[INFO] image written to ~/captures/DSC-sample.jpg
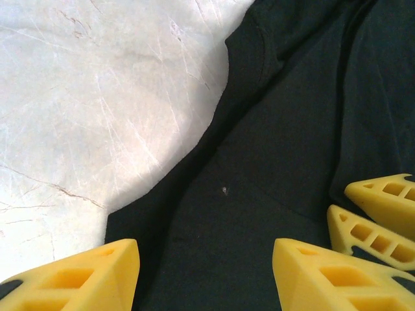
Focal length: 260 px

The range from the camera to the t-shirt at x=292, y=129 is 181 mm.
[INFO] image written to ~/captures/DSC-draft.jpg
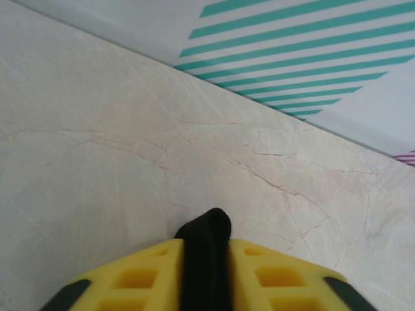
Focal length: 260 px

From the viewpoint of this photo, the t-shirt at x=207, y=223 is 97 mm away.
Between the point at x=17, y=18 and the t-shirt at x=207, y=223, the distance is 108 mm.
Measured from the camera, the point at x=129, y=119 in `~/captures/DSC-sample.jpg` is 142 mm away.
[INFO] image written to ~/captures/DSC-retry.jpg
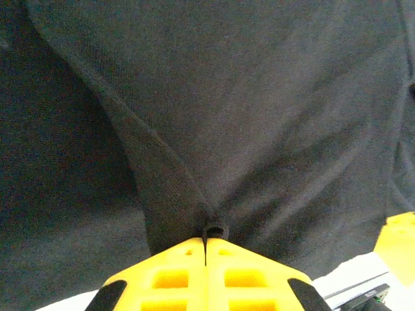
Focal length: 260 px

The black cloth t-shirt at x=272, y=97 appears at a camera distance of 139 mm.
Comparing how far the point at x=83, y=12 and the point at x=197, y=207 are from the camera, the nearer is the point at x=83, y=12.
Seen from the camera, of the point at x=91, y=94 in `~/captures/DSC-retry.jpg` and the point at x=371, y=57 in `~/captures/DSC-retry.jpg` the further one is the point at x=371, y=57 in `~/captures/DSC-retry.jpg`.
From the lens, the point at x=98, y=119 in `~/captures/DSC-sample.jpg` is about 135 mm away.
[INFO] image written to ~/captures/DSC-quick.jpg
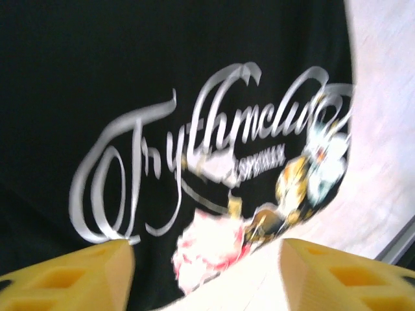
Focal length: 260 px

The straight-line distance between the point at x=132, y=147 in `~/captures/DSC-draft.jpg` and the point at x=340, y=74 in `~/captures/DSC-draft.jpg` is 101 mm.
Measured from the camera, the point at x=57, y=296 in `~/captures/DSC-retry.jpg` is 103 mm away.
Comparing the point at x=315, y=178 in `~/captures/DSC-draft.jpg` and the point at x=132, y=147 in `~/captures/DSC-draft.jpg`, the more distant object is the point at x=315, y=178 in `~/captures/DSC-draft.jpg`.
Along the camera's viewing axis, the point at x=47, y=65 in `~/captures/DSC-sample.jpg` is 124 mm out.
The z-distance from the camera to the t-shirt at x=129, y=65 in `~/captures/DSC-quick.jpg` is 137 mm.
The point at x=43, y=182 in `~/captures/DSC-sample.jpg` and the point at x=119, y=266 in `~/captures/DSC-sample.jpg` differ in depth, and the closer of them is the point at x=119, y=266 in `~/captures/DSC-sample.jpg`.
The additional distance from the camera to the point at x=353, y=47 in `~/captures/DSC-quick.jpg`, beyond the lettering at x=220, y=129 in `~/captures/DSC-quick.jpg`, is 96 mm.
